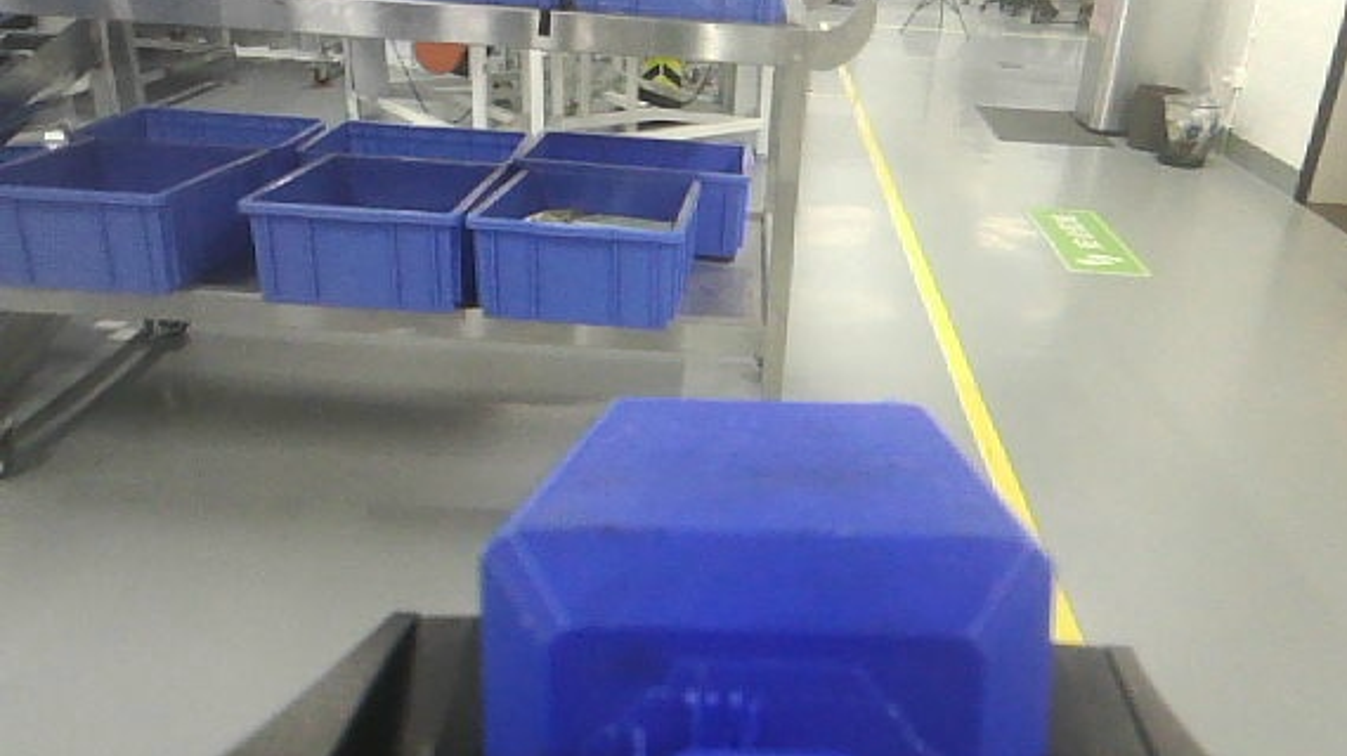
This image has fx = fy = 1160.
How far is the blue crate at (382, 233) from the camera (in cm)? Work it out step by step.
True span ≈ 34.2 cm
Opposite edges: (254, 224), (467, 239)
Span in the image = √((467 − 254)² + (239 − 224)²) = 214 px
Distance = focal length × true span / span in the image = 1160 × 34.2 / 214 = 185.4 cm
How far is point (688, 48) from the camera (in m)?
1.822
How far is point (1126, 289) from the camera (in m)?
3.607
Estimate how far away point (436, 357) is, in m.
2.827
